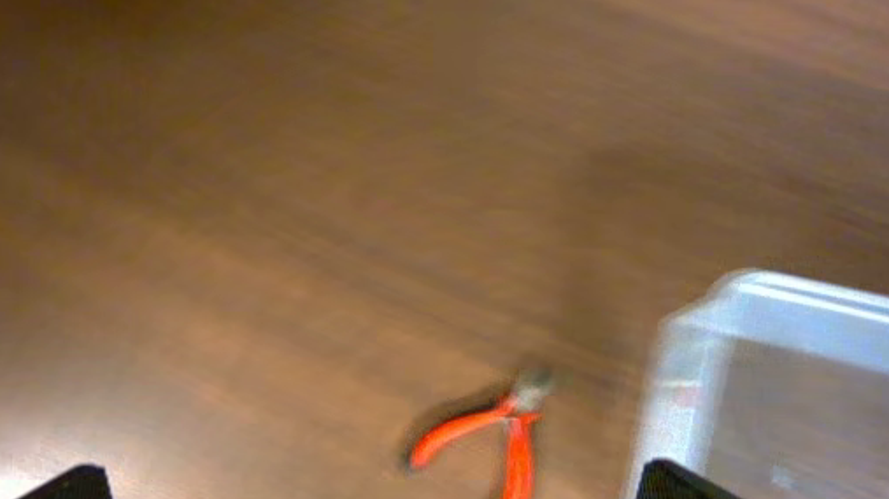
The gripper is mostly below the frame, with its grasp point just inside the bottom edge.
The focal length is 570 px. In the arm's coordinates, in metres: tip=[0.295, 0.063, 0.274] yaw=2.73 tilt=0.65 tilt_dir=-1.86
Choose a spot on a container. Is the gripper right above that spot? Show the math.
Container: pixel (791, 407)
Spot straight below the gripper: (416, 422)
Offset right in the picture ≈ 0.235 m
Offset up in the picture ≈ 0.011 m
Picture right, in the arm's axes = (cos(yaw), sin(yaw)) = (cos(2.73), sin(2.73)) = (-0.916, 0.400)
Picture up, in the arm's axes = (-sin(yaw), cos(yaw)) = (-0.400, -0.916)
Move = offset right × picture right + offset up × picture up = 0.235 × (-0.916, 0.400) + 0.011 × (-0.400, -0.916) = (-0.220, 0.084) m
Target = tip + move = (0.295, 0.063) + (-0.220, 0.084) = (0.075, 0.147) m
Distance to move = √((-0.220)² + 0.084²) = 0.235 m
Lined up (within 0.02 m)? 0.235 ≥ 0.02, so no
